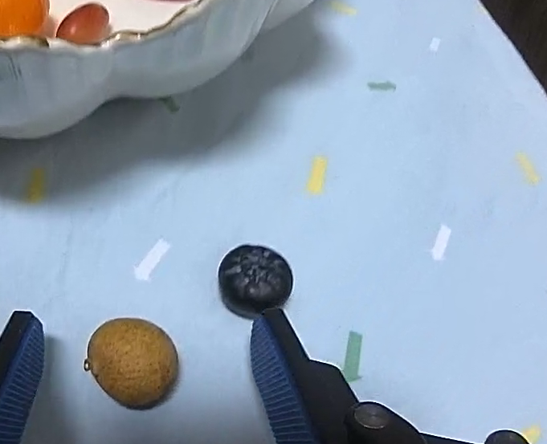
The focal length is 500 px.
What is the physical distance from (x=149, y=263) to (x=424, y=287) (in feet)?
0.284

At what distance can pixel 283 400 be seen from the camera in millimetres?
100

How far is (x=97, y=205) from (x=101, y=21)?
82 millimetres

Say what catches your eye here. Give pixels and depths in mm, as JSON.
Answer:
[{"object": "small brown longan-like fruit", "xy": [132, 361], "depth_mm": 111}, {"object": "blueberry", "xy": [254, 277], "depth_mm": 136}]

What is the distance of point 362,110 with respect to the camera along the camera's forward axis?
0.192 m

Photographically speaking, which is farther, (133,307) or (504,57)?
(504,57)

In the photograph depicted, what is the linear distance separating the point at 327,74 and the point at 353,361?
0.118m

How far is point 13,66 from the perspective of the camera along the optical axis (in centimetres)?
9.6

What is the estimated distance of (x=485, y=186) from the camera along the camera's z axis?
18.0cm

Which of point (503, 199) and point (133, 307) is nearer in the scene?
point (133, 307)

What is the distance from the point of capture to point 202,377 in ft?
0.420

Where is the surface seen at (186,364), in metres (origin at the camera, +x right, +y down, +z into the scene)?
(-0.022, 0.039, 0.129)

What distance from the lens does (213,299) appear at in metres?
0.141

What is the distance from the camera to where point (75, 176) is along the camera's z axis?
15.7 cm

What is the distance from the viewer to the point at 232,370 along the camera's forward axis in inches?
5.15

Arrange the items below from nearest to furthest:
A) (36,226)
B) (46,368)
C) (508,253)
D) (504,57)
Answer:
1. (46,368)
2. (36,226)
3. (508,253)
4. (504,57)

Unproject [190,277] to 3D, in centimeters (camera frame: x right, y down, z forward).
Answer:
(-2.4, 1.6, 14.4)

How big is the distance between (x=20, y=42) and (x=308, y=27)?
0.153 meters
